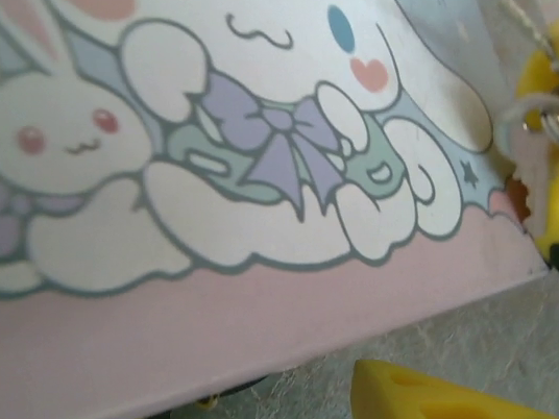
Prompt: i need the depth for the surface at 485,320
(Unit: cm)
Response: approx. 21.8 cm

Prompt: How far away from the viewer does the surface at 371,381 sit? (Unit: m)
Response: approx. 0.079 m

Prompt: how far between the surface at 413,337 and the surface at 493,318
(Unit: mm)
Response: approx. 76 mm

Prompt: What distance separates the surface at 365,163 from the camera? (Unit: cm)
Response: approx. 6.1 cm

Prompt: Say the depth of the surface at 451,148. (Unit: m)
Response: approx. 0.078 m

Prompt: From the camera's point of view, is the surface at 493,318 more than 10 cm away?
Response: yes

